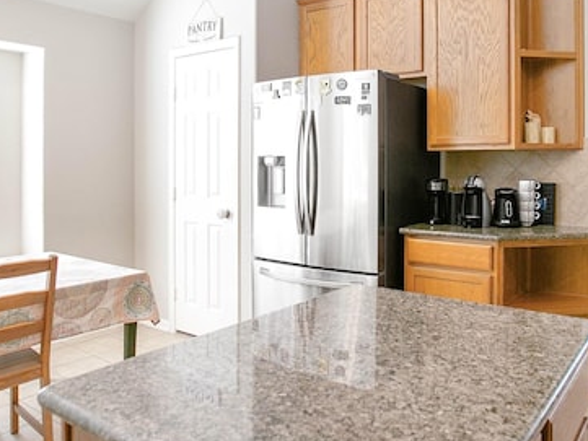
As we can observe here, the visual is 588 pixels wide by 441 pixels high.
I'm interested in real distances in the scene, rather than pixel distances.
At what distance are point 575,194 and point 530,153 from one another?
1.16 ft

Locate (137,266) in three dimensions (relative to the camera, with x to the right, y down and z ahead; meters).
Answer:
(-1.32, 0.37, 4.61)

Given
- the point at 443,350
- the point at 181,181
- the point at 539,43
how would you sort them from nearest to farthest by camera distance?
the point at 443,350
the point at 539,43
the point at 181,181

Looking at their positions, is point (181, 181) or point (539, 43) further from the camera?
point (181, 181)

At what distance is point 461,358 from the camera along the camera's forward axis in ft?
3.50

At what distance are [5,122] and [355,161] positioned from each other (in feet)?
9.24

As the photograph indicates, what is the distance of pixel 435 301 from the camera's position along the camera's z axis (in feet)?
4.94

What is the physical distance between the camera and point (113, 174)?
172 inches

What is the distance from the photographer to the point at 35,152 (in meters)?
4.02

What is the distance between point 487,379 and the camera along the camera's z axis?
96cm

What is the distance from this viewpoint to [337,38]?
3487 millimetres

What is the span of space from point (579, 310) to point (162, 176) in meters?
3.09

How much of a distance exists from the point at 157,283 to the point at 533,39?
131 inches

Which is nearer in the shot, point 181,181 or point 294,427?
point 294,427

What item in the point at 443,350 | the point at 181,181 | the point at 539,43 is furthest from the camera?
the point at 181,181

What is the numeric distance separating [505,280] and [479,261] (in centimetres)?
22

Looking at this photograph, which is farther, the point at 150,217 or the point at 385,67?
the point at 150,217

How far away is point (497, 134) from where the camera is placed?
2879 millimetres

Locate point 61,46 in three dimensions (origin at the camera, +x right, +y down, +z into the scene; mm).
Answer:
(-1760, -1328, 3969)

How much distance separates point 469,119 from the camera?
9.76 ft

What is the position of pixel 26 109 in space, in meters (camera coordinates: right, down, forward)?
(-2.05, -0.86, 4.09)

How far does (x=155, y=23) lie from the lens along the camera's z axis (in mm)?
4205

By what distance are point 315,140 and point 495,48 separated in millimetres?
1150
